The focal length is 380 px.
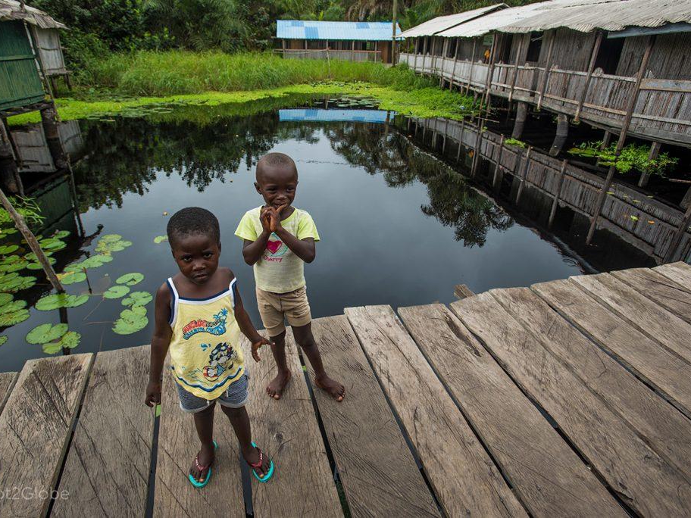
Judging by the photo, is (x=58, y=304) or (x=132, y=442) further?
(x=58, y=304)

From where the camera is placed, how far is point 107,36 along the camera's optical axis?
758 inches

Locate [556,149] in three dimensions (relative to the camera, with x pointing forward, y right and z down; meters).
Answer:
(9.94, 5.34, -2.77)

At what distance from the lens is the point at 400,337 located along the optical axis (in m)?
2.69

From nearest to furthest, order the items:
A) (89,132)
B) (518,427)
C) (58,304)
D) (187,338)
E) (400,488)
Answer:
1. (187,338)
2. (400,488)
3. (518,427)
4. (58,304)
5. (89,132)

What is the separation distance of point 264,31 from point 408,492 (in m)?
31.6

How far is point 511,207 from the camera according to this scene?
707 cm

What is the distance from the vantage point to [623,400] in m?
2.23

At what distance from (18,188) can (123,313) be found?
5004mm

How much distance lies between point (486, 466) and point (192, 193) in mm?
6820

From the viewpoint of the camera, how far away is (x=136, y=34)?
66.7 feet

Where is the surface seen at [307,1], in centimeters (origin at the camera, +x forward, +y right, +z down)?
(3189, -316, -2154)

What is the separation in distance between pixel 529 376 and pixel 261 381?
163 centimetres

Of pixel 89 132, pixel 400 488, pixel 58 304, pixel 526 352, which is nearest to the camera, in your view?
pixel 400 488

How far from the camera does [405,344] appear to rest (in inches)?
103

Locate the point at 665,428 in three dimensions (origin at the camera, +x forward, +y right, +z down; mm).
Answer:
(2064, 1664, 883)

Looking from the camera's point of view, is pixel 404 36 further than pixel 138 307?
Yes

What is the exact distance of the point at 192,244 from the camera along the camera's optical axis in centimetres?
136

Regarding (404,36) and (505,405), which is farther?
(404,36)

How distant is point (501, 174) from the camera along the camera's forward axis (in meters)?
8.67

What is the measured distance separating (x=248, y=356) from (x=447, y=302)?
105 inches

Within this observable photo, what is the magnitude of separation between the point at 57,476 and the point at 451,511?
69.1 inches

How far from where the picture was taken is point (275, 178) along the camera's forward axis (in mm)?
1694
